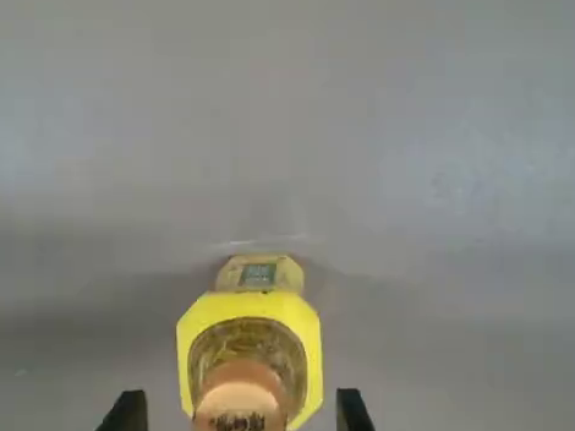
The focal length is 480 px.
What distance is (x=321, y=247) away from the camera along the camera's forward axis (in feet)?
1.158

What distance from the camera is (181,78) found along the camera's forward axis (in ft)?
1.135

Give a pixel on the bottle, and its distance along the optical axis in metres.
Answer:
(247,331), 0.178 metres

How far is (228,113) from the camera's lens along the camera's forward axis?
1.140 ft

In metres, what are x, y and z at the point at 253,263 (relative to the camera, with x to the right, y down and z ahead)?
(-0.023, 0.032, 0.315)

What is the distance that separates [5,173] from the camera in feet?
1.129

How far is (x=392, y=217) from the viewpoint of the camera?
35.4cm

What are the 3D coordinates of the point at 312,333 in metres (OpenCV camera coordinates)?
(0.010, 0.050, 0.197)

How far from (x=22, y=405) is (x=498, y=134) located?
0.414 meters

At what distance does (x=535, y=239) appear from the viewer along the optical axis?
0.358 metres

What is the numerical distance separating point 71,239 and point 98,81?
0.387 ft

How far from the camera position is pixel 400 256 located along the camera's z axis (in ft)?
1.165

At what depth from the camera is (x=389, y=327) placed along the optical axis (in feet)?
1.169

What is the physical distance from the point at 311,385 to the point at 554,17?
12.77 inches

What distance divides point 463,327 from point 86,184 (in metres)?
0.302
